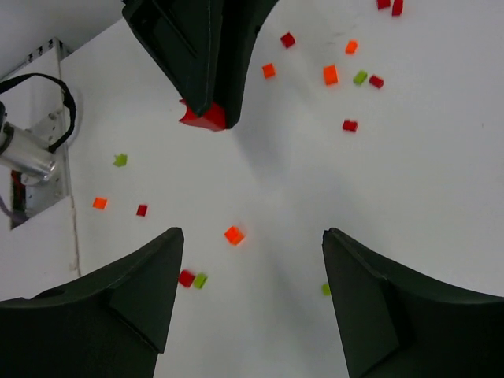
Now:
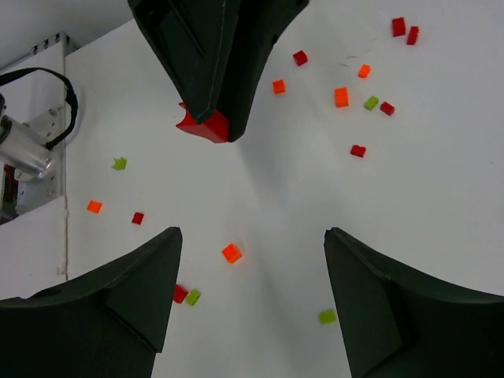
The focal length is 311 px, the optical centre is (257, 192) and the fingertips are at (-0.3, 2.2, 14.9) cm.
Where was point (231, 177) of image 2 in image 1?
[229, 162]
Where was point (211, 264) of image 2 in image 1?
[215, 248]
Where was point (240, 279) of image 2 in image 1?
[244, 261]
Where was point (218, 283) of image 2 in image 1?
[223, 265]
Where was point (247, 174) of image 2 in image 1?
[244, 158]
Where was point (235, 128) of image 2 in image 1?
[231, 116]
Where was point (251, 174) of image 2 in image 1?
[248, 157]
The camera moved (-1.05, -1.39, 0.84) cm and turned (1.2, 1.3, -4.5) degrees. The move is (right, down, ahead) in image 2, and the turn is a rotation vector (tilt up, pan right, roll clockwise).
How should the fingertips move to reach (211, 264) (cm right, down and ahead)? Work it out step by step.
Match in image 1: (215, 248)
Lens distortion: small
Corrected for the turn = (215, 248) rotated by (-1.2, -1.3, 4.5) degrees = (203, 251)
Parallax in y = 251 − 264 = -13 px
Pixels from centre = 251 − 192 = 59 px
Depth = (focal length × move down − pixels from centre × move ahead) / parallax = (311 × (-1.39) − 59 × 0.84) / (-13) = (-432.29 − 49.56) / (-13) = -481.85 / (-13) = 37.1 cm
Right of the camera = (x − centre x) × depth / focal length = (211 − 257) × 37.1 / 311 = -5.5 cm
Down from the camera = (y − centre y) × depth / focal length = (264 − 192) × 37.1 / 311 = 8.6 cm
From the fingertips = (right, down, depth) − fingertips = (-5.5, 8.6, 37.1) − (-0.3, 2.2, 14.9) = (-5.2, 6.4, 22.2) cm
Between the fingers? no
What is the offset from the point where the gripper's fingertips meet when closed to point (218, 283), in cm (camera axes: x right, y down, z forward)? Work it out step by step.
Match in image 1: (223, 265)
Lens distortion: small
Corrected for the turn = (223, 265) rotated by (-1.2, -1.3, 4.5) degrees = (210, 269)
Parallax in y = 269 − 283 = -14 px
Pixels from centre = 269 − 192 = 77 px
Depth = (focal length × move down − pixels from centre × move ahead) / parallax = (311 × (-1.39) − 77 × 0.84) / (-14) = (-432.29 − 64.68) / (-14) = -496.97 / (-14) = 35.5 cm
Right of the camera = (x − centre x) × depth / focal length = (218 − 257) × 35.5 / 311 = -4.5 cm
Down from the camera = (y − centre y) × depth / focal length = (283 − 192) × 35.5 / 311 = 10.4 cm
From the fingertips = (right, down, depth) − fingertips = (-4.5, 10.4, 35.5) − (-0.3, 2.2, 14.9) = (-4.2, 8.2, 20.6) cm
Between the fingers? no
